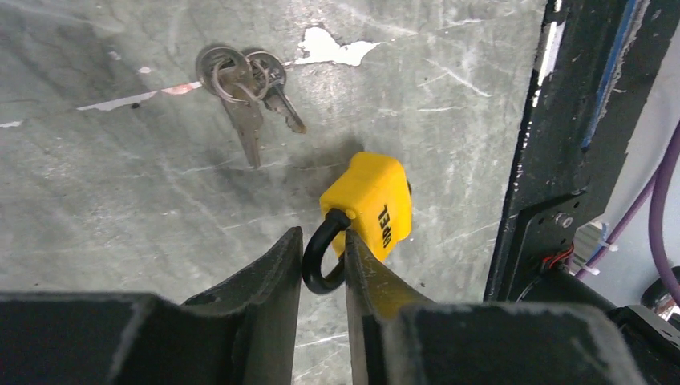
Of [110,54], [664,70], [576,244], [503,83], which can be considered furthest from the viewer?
[576,244]

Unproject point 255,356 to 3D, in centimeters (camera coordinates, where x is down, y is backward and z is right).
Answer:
(3.1, -6.6, -1.6)

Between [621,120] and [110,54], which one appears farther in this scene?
[621,120]

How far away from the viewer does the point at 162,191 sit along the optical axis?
0.466 feet

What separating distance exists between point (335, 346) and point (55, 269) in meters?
0.177

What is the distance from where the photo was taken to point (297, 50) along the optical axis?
0.451ft

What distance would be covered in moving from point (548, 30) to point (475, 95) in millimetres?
55

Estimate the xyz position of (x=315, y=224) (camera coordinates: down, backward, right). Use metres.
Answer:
(0.016, -0.186, -0.013)

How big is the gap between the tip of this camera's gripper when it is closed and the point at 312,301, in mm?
83

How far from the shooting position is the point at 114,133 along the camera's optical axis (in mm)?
124

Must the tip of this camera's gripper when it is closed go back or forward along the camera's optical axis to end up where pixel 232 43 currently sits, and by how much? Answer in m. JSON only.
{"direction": "back", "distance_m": 0.023}

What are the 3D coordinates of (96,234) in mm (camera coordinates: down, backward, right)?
(16, -139, -98)

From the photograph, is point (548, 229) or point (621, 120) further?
point (548, 229)

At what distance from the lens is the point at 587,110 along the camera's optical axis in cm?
23.7

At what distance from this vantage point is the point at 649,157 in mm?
312

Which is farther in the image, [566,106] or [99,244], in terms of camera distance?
[566,106]

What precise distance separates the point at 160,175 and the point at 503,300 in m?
0.304

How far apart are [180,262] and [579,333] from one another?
0.163 meters

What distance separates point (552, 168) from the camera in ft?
0.842

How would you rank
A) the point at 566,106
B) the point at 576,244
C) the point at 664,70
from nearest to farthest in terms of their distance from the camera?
the point at 566,106 → the point at 664,70 → the point at 576,244

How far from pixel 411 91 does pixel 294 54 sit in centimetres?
6.3

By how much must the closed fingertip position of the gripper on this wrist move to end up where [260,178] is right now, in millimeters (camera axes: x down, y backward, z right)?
(-25, -9, -30)

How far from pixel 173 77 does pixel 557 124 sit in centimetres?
23.4

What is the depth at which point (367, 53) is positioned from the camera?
151mm

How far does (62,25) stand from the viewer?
10.4 centimetres

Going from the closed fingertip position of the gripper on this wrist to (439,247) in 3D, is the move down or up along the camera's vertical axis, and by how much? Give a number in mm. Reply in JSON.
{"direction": "down", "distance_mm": 20}

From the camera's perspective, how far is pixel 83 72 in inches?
4.41
